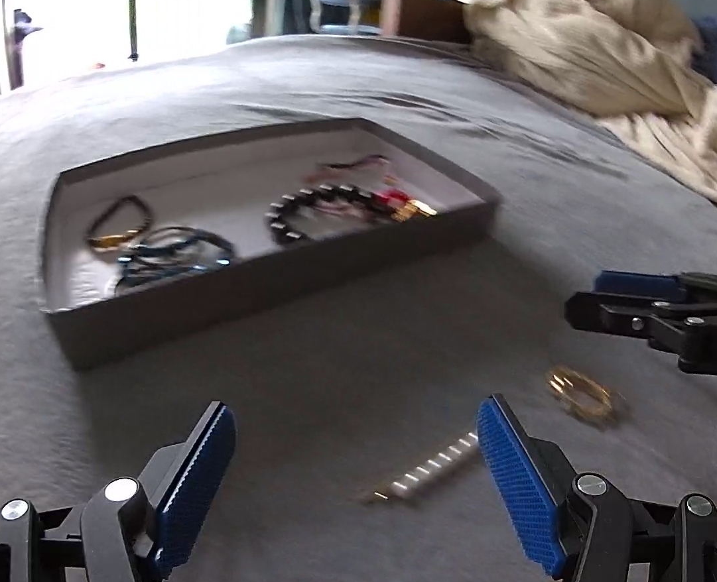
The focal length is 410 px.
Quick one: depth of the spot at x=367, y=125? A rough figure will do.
39 cm from the camera.
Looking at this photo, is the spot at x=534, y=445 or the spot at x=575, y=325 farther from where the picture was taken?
The spot at x=575, y=325 is the more distant one.
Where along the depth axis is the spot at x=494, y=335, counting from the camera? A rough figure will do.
The camera is 21 cm from the spot at x=494, y=335.
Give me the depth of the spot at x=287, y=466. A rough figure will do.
About 14 cm from the camera.
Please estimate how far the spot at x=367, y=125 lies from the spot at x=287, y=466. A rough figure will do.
They're about 34 cm apart.
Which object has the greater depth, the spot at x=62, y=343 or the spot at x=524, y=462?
The spot at x=62, y=343 is the more distant one.
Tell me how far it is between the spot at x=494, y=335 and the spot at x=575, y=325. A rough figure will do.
My estimate is 5 cm.
